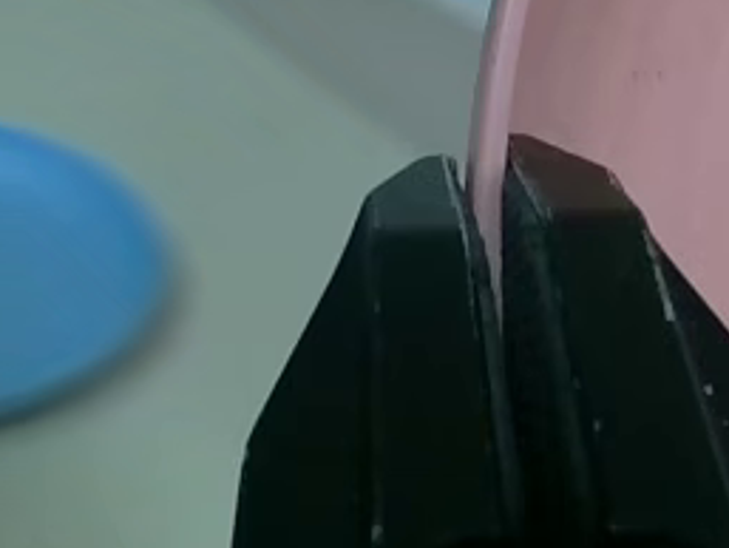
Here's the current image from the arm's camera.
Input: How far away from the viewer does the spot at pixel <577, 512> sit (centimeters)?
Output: The depth is 6.5 centimeters.
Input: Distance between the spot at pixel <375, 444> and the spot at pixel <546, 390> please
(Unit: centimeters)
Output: It's about 1.2 centimeters.
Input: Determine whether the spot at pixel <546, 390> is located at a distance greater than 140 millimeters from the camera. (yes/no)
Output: no
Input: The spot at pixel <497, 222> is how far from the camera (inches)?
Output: Around 3.3 inches.
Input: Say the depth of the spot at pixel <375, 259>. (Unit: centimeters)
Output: The depth is 7.5 centimeters.
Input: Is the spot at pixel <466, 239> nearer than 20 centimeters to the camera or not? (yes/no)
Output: yes
